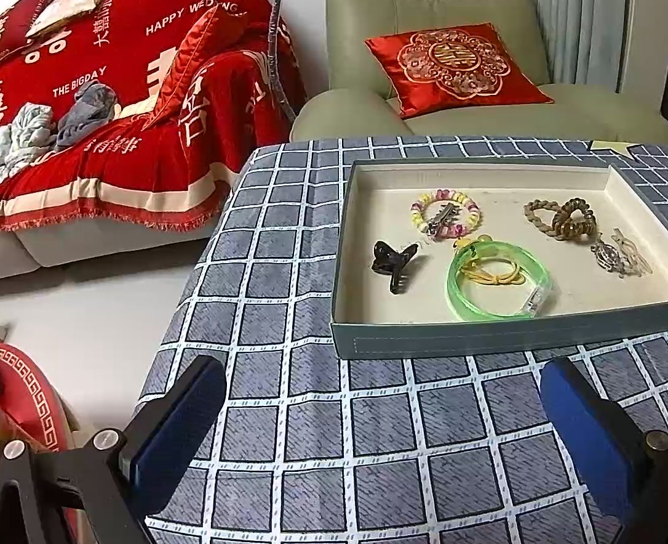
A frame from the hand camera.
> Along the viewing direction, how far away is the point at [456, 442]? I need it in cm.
18.3 centimeters
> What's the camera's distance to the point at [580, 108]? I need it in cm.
75.3 centimeters
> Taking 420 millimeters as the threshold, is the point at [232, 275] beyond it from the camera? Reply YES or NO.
NO
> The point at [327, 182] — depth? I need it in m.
0.412 meters
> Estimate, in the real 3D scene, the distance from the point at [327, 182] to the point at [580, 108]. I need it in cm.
78.3 centimeters
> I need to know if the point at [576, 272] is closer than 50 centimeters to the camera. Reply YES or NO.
YES
